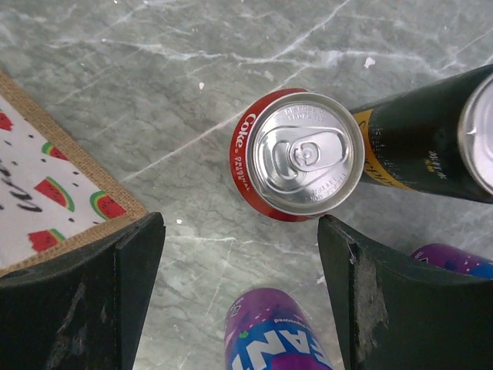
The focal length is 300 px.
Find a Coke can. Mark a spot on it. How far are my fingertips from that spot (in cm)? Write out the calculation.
Where the fingertips would meet: at (245, 217), depth ≈ 14.9 cm
Coke can: at (296, 150), depth ≈ 13.2 cm
Ahead = object depth - fingertip depth = 13.2 - 14.9 = -1.7 cm
Right of the fingertips ≈ 2.2 cm
Down from the fingertips ≈ -3.1 cm
Straight-line distance = √(ahead² + right² + down²) = √((-1.7)² + 2.2² + (-3.1)²) = 4.2 cm
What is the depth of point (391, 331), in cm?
7.2
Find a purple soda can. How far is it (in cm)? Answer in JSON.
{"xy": [269, 335], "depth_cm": 17.6}
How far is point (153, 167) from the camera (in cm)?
23.6
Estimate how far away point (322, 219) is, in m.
0.141
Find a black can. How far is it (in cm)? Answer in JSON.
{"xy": [428, 135], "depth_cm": 12.2}
